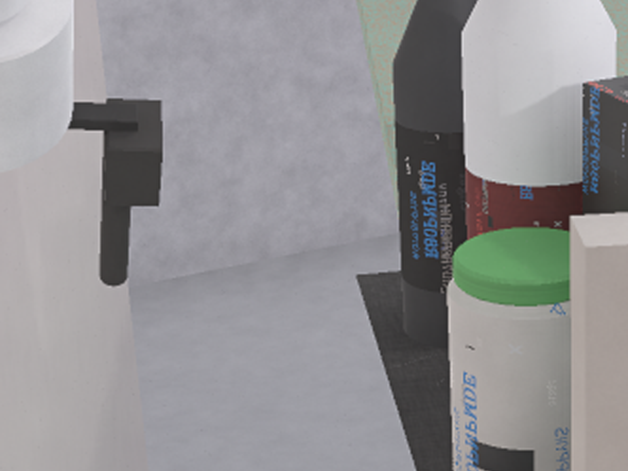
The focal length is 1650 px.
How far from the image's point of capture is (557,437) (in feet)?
2.836

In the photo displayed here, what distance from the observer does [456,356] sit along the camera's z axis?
34.56 inches

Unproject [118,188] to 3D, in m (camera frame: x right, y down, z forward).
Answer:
(-0.080, -0.019, 0.681)

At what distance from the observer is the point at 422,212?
106.5 cm

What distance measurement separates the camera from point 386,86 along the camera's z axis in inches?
67.33

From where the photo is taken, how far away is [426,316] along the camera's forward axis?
3.579 ft

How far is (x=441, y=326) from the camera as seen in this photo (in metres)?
1.087

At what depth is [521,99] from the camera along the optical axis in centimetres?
90.3

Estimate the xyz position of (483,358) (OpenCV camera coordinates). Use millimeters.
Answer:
(89, 64, 858)

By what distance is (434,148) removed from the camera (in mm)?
1044

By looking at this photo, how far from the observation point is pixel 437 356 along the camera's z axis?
3.547 ft
